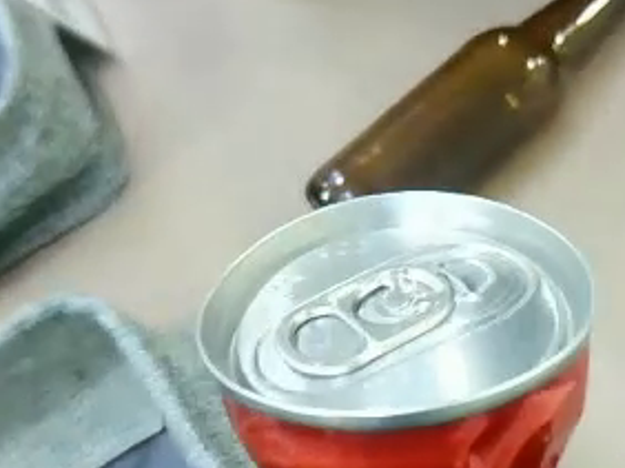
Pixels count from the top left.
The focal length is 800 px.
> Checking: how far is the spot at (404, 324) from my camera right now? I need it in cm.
10.7 cm
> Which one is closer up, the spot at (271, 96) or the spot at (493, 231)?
the spot at (493, 231)
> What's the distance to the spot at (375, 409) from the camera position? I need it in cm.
9.5 cm
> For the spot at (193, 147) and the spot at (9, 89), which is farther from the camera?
the spot at (193, 147)
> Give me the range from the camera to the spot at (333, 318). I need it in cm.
11.1 cm
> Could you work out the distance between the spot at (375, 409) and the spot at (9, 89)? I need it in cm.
27.8 cm
